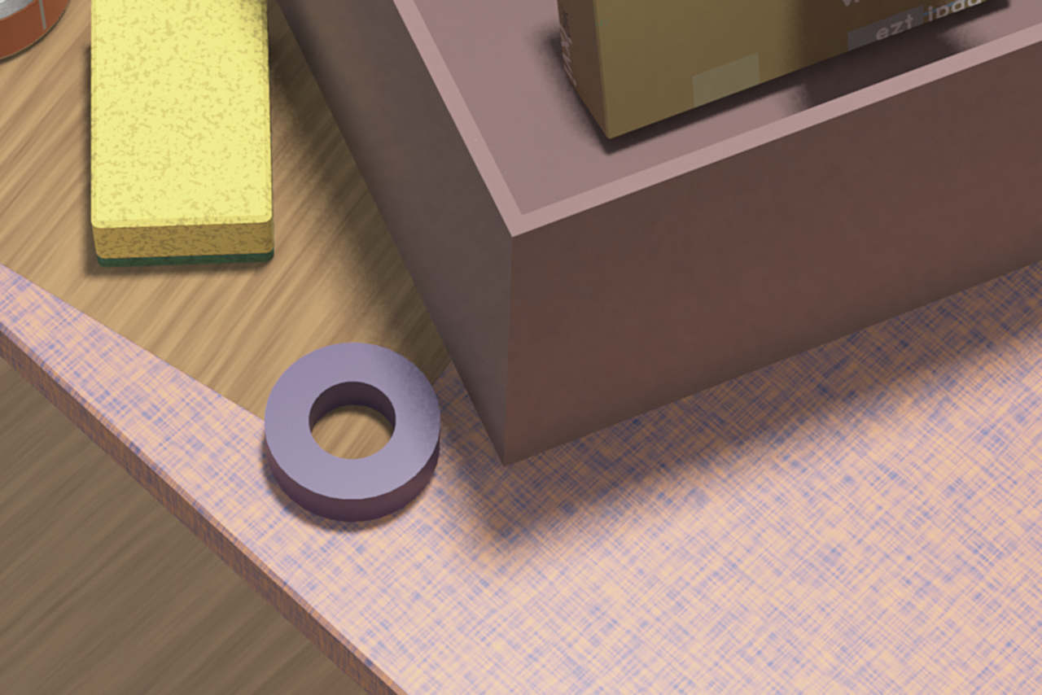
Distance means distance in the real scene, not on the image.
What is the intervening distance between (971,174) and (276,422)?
266 mm

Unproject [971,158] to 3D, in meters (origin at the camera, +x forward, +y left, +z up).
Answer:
(1.386, -0.159, 0.067)

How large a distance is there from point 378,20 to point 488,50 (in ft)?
0.522

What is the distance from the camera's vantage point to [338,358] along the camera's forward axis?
1439mm

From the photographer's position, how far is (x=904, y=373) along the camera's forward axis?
57.57 inches

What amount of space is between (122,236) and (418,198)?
0.120 metres

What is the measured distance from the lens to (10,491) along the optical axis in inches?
93.40

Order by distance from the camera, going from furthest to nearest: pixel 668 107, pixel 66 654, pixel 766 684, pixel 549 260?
pixel 66 654 > pixel 668 107 > pixel 766 684 > pixel 549 260

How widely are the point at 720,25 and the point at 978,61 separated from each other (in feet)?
0.557

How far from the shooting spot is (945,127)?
135.6cm

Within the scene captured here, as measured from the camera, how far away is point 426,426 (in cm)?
142.6

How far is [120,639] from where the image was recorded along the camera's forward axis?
91.64 inches

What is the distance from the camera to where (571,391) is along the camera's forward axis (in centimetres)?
141.0

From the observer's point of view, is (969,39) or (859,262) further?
(969,39)

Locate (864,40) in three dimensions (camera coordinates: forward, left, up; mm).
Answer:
(1512, -133, 118)

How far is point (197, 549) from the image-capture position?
235.6cm

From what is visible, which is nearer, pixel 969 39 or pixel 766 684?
pixel 766 684
